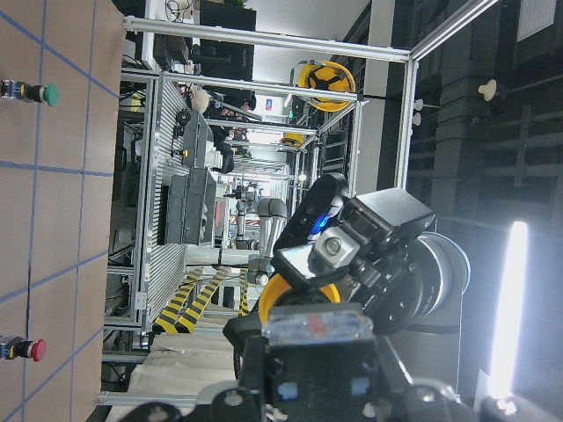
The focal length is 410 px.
Q: Could you work out the distance between the point at [151, 363] and the cap located at [303, 294]?
A: 2247 millimetres.
Q: Which lies at the greater depth: the point at [32, 376] or the cap located at [303, 294]?
A: The point at [32, 376].
Q: Quick check: how far is the point at [32, 376] from the point at [54, 62]?
A: 660 millimetres.
Q: Does the point at [146, 396] lie farther from the camera than the point at [160, 295]? True or false?
A: False.
Q: Farther one, the point at [54, 62] or the point at [28, 99]?
A: The point at [54, 62].
Q: Is it the point at [151, 363] or the point at [441, 352] that's closer to the camera?
A: The point at [441, 352].
Q: What's the 3D distance the point at [441, 352] to the point at [160, 295]?
A: 1954 millimetres.
Q: How much is the distance from the point at [146, 396] to the point at [28, 99]?
A: 1063 millimetres.
